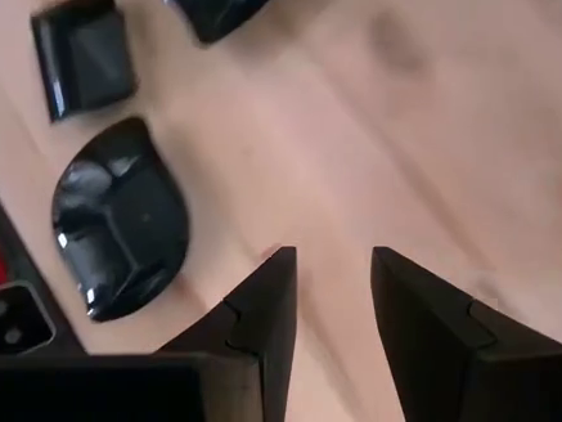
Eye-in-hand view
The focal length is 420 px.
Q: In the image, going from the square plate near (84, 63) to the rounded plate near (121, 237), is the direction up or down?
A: Down
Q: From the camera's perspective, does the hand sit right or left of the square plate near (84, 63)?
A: Right
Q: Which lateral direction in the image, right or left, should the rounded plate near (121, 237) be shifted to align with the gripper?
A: Right
